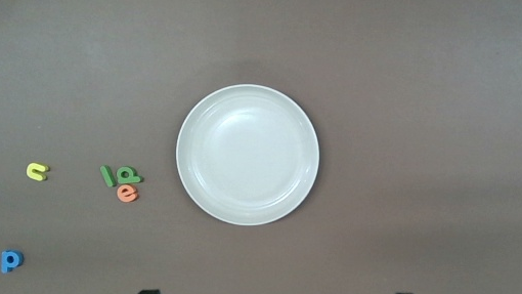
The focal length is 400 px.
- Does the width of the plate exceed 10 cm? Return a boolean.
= True
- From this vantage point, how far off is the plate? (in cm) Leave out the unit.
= 57.3
